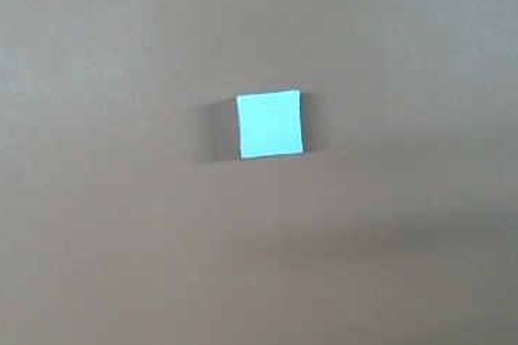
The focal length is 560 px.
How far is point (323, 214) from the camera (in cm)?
61.0
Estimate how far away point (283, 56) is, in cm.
57.5
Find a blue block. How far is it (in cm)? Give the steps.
Position in the image: (268, 116)
Opposite edges: (268, 93), (272, 154)
Apparent size = sqrt((272 - 268)^2 + (154 - 93)^2) = 61 px
Real size ≈ 5.8 cm
Distance = focal length * real size / apparent size = 560 * 5.8 / 61 = 53.2 cm
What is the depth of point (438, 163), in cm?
59.0
